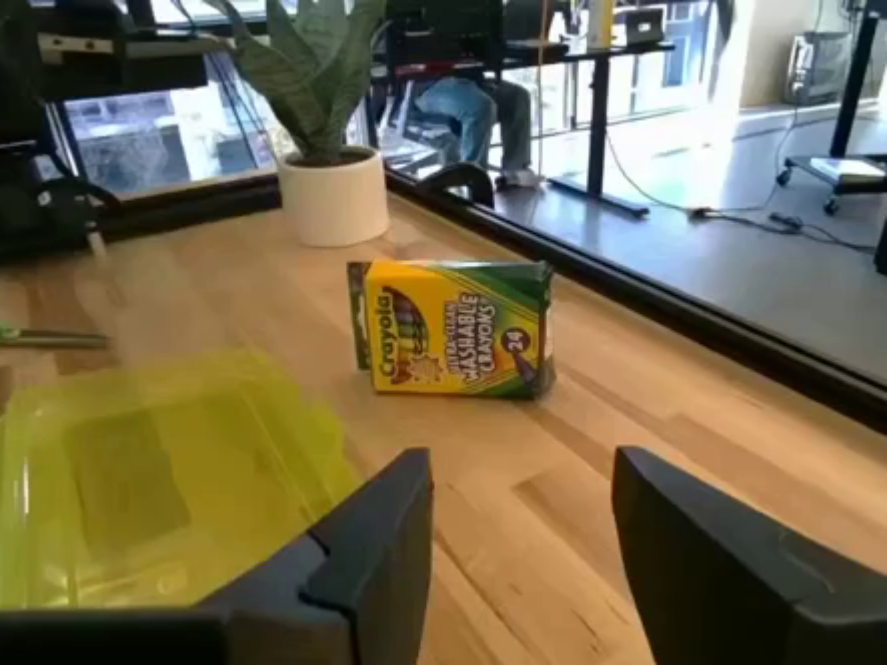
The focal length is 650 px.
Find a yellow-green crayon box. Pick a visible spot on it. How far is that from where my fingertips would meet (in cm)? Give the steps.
Where the fingertips would meet: pixel (533, 472), depth ~ 10.9 cm
Yellow-green crayon box: pixel (451, 323), depth ~ 36.1 cm
Ahead = object depth - fingertip depth = 36.1 - 10.9 = 25.2 cm
Right of the fingertips ~ -2.1 cm
Down from the fingertips ~ -4.0 cm
Straight-line distance = sqrt(ahead**2 + right**2 + down**2) = sqrt(25.2**2 + (-2.1)**2 + (-4.0)**2) = 25.6 cm
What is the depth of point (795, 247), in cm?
288.8
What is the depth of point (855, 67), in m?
3.339
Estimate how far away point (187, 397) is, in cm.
38.8
